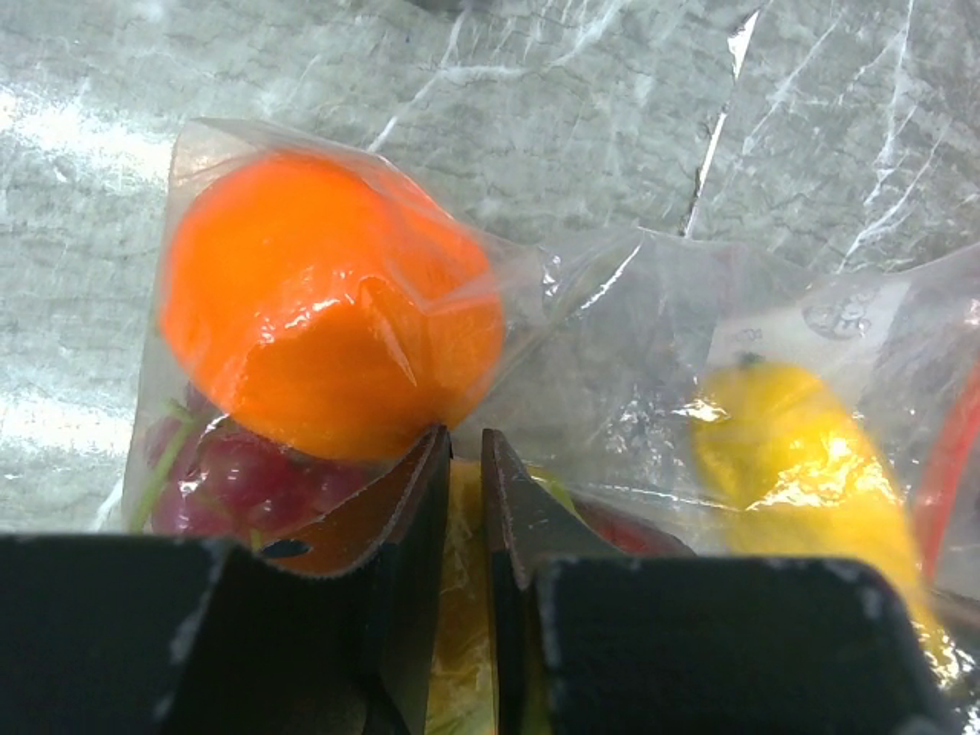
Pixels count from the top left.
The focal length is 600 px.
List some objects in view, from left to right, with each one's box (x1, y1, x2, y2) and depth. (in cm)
clear plastic bag: [124, 121, 980, 631]; 12.4 cm
red grape bunch: [144, 389, 371, 547]; 13.8 cm
orange fruit: [159, 150, 504, 461]; 12.5 cm

